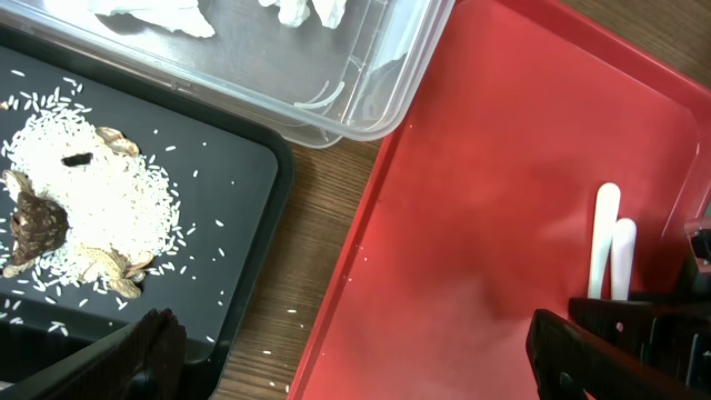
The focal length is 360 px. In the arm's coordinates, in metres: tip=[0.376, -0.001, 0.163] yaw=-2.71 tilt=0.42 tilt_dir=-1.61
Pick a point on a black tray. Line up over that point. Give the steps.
Black tray: at (246, 155)
Where the gripper would land: (307, 227)
Offset right in the image ≈ -0.042 m
Offset up in the image ≈ 0.052 m
Image right, in the arm's axes = (cos(yaw), sin(yaw)) = (cos(-2.71), sin(-2.71)) = (-0.908, -0.418)
Image up, in the arm's axes = (-sin(yaw), cos(yaw)) = (0.418, -0.908)
Move = offset right × image right + offset up × image up = -0.042 × (-0.908, -0.418) + 0.052 × (0.418, -0.908) = (0.060, -0.030) m
New position = tip + move = (0.376, -0.001) + (0.060, -0.030) = (0.436, -0.031) m
Distance to move = √(0.060² + (-0.030)²) = 0.067 m
Lined up before moving (within 0.02 m)? 0.067 ≥ 0.02, so no
